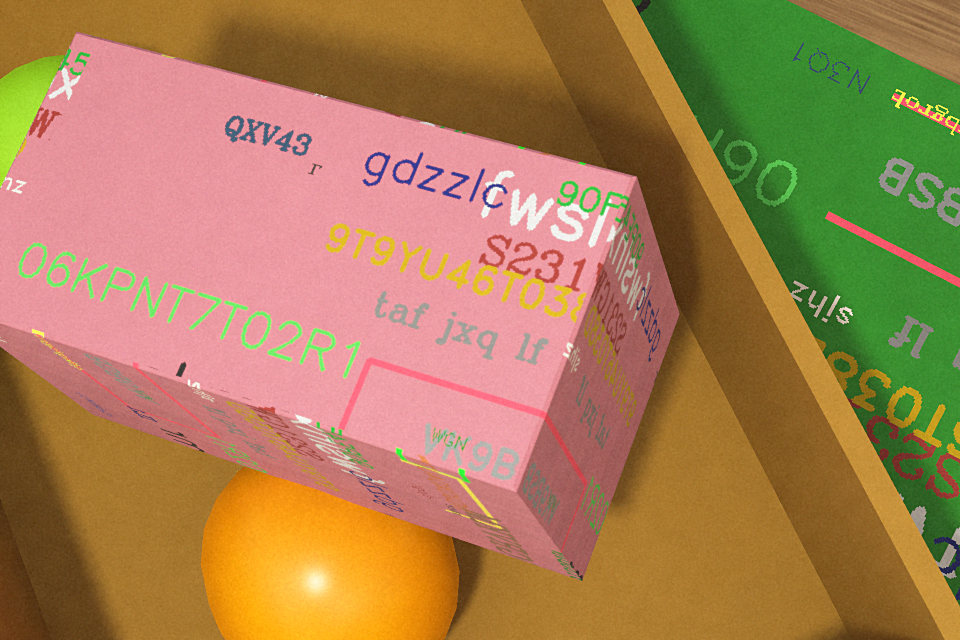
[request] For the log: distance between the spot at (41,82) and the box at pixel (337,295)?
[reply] ~14.3 centimetres.
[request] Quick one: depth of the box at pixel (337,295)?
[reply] ~33.8 centimetres.
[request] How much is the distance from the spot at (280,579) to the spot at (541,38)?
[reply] ~19.0 centimetres.
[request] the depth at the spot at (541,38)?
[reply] ~50.9 centimetres.
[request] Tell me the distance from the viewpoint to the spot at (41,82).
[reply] ~44.1 centimetres.
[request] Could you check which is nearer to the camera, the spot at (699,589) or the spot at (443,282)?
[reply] The spot at (443,282).
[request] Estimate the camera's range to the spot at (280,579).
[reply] ~39.5 centimetres.
